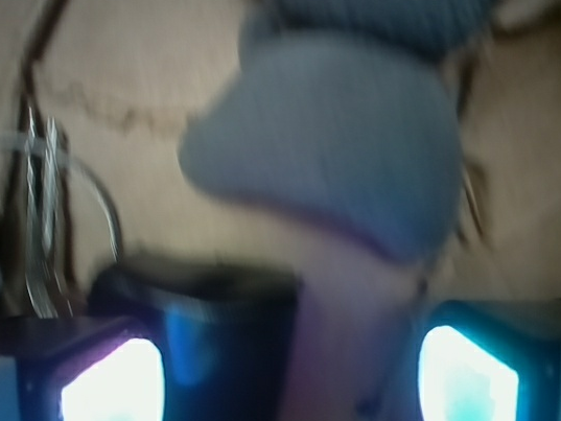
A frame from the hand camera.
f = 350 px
**Question:** Give me the depth of the spot at [34, 184]. In centimetres, please.
**Answer:** 8cm.

**Question:** Camera-to-spot at [390, 387] range, in centimetres?
**Answer:** 8cm.

**Question:** What's the as-the-crow-flies distance from the spot at [346, 230] to the spot at [176, 177], in centimetres?
**Answer:** 4cm.

**Question:** What depth would a depth sensor at the camera report for the spot at [176, 177], in centimetres?
**Answer:** 8cm.

